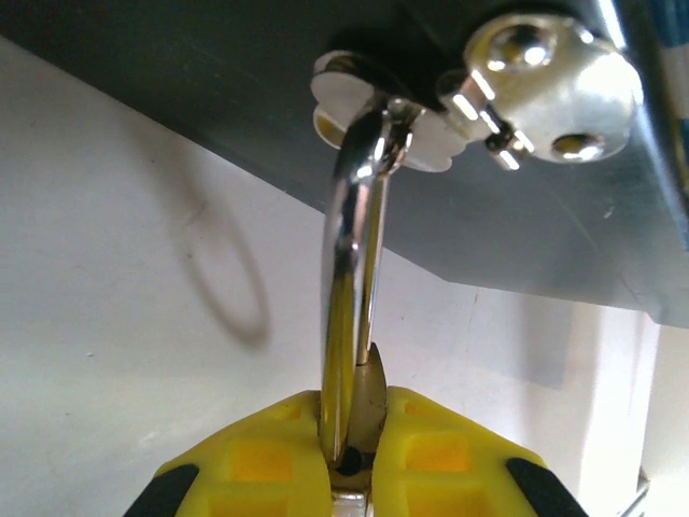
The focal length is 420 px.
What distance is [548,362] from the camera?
25.7cm

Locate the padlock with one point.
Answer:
(350, 269)

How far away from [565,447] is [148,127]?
33.0 cm

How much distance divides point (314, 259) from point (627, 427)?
45.7 cm

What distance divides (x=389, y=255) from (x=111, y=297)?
87mm

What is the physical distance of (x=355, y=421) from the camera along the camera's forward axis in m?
0.07

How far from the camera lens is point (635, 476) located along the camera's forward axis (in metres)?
0.48

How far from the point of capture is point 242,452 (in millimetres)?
67

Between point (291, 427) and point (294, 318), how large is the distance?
1.87 inches

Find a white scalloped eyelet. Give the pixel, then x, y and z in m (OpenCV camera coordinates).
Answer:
[345,108], at (0.000, -0.019, 0.055)

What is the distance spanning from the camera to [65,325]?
81 mm

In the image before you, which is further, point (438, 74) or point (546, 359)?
point (546, 359)

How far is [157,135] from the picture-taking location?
0.294 ft

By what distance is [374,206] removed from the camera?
2.12 inches

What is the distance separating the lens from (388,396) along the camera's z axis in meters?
0.08

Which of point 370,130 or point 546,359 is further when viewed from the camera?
point 546,359

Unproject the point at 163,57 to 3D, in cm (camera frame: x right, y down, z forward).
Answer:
(-2.7, -3.0, 6.2)

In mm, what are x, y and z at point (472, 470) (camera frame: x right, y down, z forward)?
(18, 31, 61)

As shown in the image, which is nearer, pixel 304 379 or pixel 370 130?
pixel 370 130
